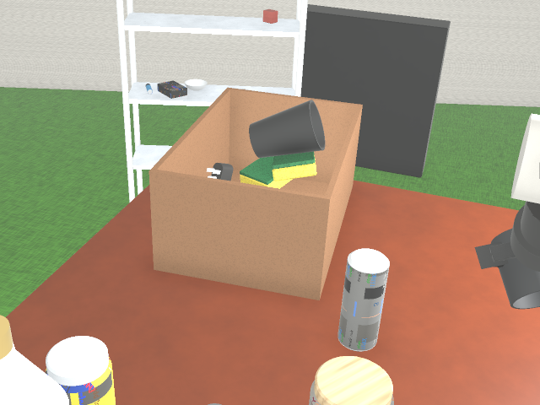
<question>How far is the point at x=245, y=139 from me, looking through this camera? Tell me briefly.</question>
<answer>About 50.5 inches.</answer>
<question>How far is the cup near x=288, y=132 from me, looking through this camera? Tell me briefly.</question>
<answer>About 41.6 inches.</answer>
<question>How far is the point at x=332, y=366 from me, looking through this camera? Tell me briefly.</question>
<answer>About 26.5 inches.</answer>
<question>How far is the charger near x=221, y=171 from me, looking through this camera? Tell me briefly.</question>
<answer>About 42.0 inches.</answer>
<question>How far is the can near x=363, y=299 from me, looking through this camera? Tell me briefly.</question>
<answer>About 32.3 inches.</answer>
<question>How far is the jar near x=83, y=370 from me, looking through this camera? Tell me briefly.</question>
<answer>About 25.1 inches.</answer>
